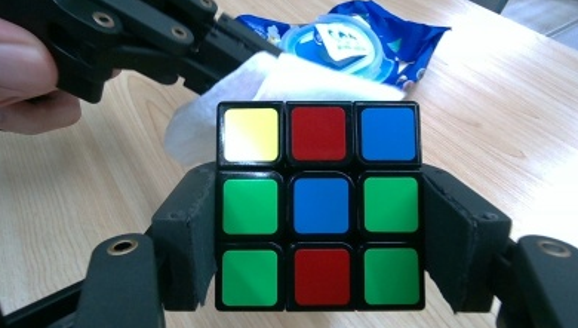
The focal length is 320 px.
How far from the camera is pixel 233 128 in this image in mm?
89

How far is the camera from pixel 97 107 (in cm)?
24.7

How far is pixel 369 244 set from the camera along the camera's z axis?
0.274ft

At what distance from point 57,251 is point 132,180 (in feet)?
0.183

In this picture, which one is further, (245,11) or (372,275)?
(245,11)

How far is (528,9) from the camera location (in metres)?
2.209

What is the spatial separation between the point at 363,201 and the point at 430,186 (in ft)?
0.056

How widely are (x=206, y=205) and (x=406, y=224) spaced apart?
0.051 m

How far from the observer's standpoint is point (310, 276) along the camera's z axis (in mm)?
84

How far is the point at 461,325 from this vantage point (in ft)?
0.549

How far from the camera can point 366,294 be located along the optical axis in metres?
0.084

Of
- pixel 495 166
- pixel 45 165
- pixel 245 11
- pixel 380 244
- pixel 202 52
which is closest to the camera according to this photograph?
pixel 380 244

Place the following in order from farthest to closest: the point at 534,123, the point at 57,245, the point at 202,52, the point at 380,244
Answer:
the point at 534,123
the point at 57,245
the point at 202,52
the point at 380,244

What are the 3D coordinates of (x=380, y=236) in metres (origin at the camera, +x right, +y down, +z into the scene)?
(0.024, 0.019, 0.084)

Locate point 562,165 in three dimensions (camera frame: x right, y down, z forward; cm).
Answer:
(21.8, 0.1, 25.5)

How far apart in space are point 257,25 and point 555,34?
247.6 cm

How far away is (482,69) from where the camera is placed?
34.3 centimetres

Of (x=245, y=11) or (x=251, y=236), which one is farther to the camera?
(x=245, y=11)

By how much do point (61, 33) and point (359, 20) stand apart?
27.8 centimetres

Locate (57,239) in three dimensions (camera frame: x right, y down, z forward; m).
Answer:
(-0.128, 0.042, 0.176)

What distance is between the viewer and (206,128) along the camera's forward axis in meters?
0.131

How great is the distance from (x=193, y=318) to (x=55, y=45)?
0.423 feet

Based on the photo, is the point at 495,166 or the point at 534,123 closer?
the point at 495,166
